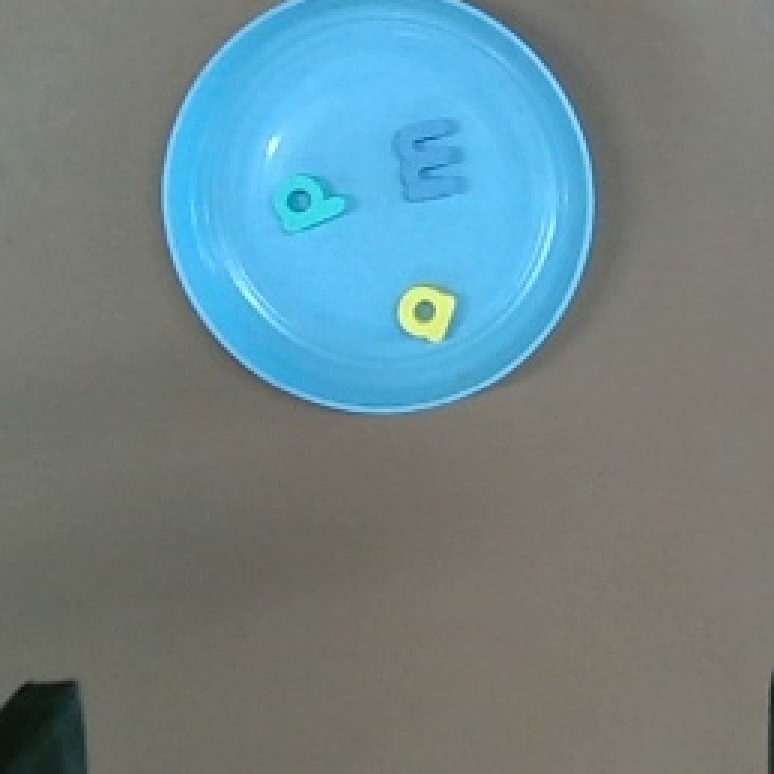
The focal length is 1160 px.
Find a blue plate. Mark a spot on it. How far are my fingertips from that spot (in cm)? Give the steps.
Where the fingertips would meet: at (432, 698), depth ≈ 16.4 cm
Blue plate: at (234, 297), depth ≈ 54.8 cm
Ahead = object depth - fingertip depth = 54.8 - 16.4 = 38.4 cm
Right of the fingertips ≈ -11.8 cm
Down from the fingertips ≈ -4.5 cm
Total distance = √(ahead² + right² + down²) = √(38.4² + (-11.8)² + (-4.5)²) = 40.4 cm
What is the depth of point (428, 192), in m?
0.55
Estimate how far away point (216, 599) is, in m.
0.58
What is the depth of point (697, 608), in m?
0.58
